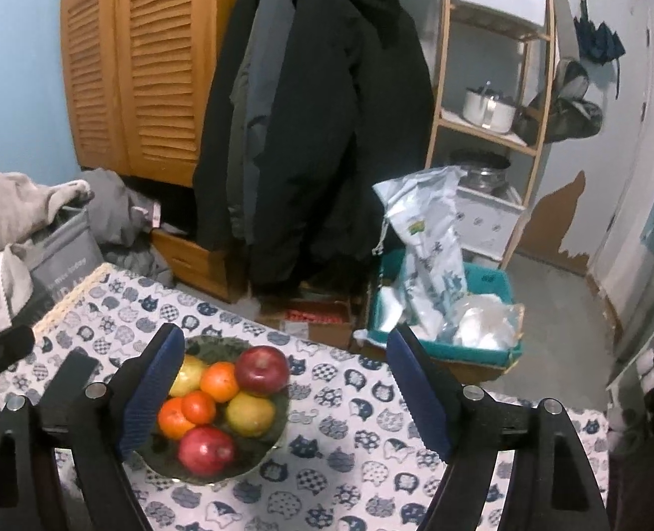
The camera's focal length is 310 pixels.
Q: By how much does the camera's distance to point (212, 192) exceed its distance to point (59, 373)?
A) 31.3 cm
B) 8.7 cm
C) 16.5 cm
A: A)
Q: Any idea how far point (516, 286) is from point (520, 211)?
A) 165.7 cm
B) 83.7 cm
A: B)
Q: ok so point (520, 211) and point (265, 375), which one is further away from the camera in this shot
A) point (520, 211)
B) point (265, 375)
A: A)
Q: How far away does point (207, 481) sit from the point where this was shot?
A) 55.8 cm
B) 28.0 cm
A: B)
